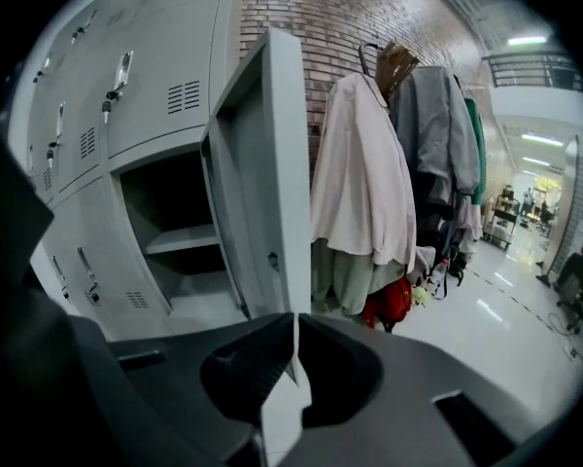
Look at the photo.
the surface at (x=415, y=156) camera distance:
48.0 centimeters
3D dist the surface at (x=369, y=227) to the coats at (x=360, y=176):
15.4 centimeters
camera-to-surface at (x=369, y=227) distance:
39.6 centimeters
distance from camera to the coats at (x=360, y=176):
39.9 centimeters
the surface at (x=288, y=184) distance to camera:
7.7 centimeters
